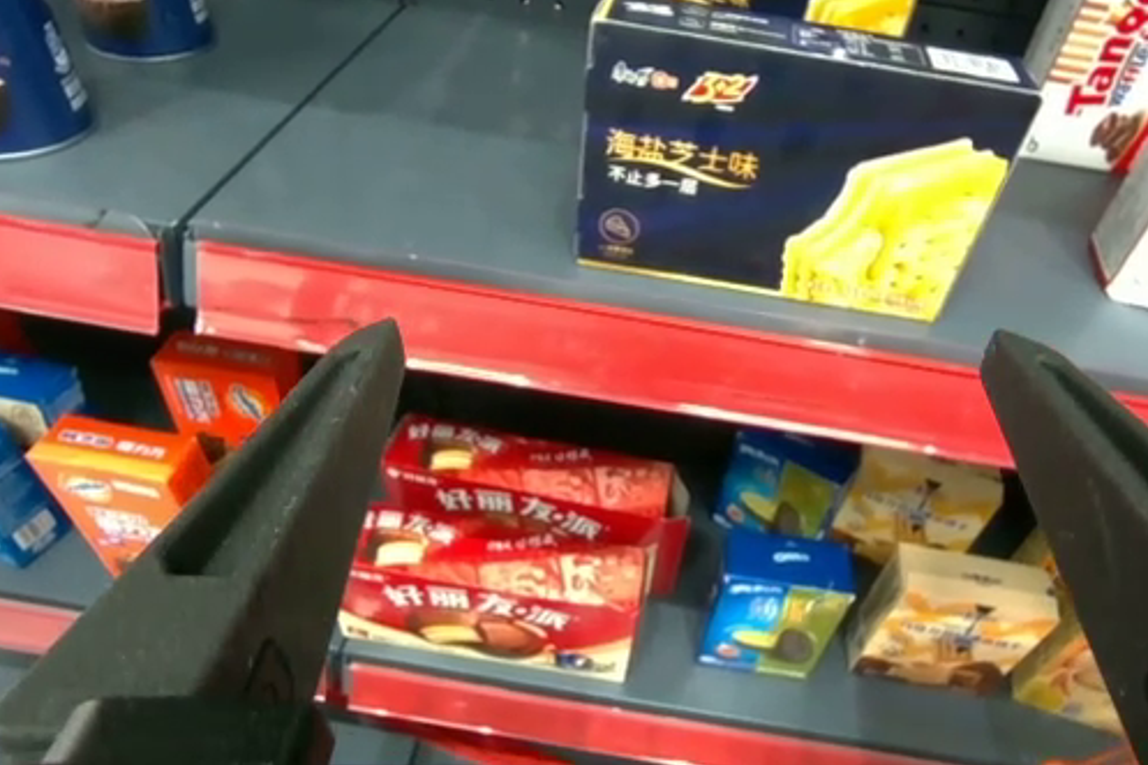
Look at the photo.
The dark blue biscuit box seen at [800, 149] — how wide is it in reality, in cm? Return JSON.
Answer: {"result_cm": 9.1}
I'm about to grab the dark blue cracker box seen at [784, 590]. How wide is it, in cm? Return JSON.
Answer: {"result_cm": 8.2}
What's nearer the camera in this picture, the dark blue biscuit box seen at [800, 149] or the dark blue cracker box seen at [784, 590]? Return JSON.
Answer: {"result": "dark blue biscuit box"}
